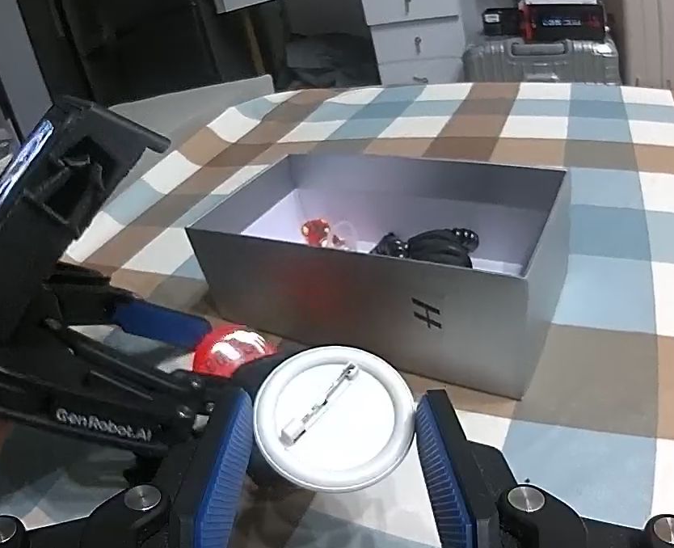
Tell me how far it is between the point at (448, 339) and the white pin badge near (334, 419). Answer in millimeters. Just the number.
91
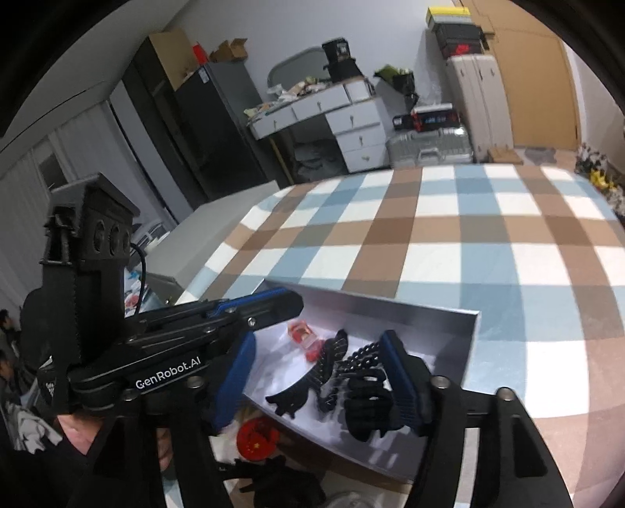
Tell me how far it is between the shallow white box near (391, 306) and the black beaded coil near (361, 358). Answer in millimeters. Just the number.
54
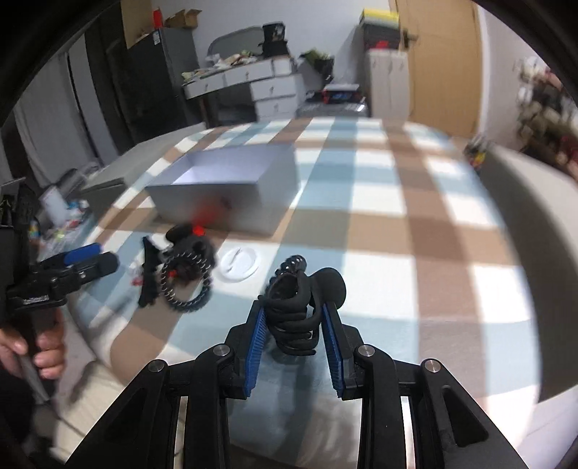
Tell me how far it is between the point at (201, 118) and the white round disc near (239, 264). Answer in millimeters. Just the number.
2163
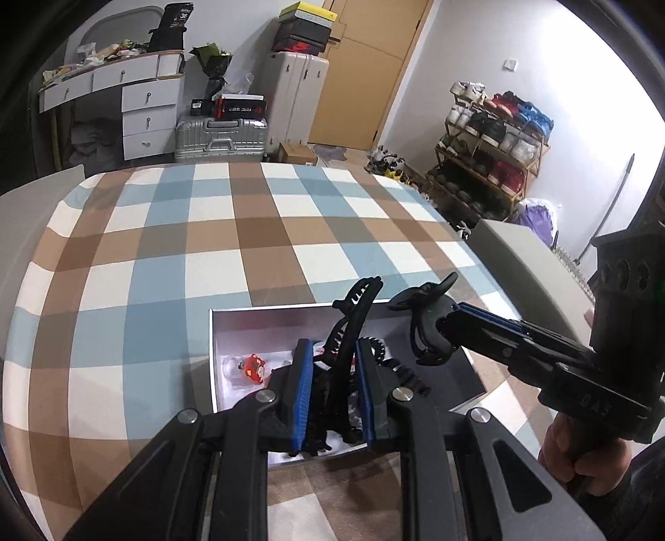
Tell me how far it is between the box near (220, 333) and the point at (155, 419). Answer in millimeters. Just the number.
89
